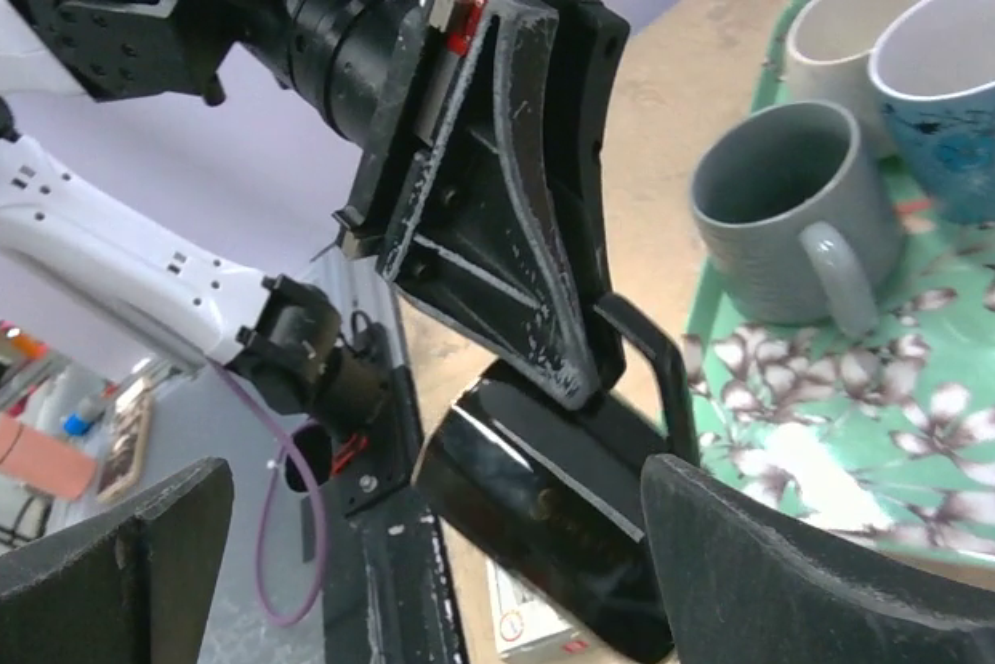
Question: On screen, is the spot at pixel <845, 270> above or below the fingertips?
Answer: above

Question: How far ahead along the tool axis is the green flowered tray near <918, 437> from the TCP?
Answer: 5 in

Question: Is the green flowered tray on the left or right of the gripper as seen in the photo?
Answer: right

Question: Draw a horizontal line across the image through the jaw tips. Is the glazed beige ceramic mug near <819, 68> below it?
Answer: no

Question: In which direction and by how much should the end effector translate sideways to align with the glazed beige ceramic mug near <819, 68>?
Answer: right: 8 in

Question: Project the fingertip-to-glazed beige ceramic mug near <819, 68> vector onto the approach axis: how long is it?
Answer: 12 in

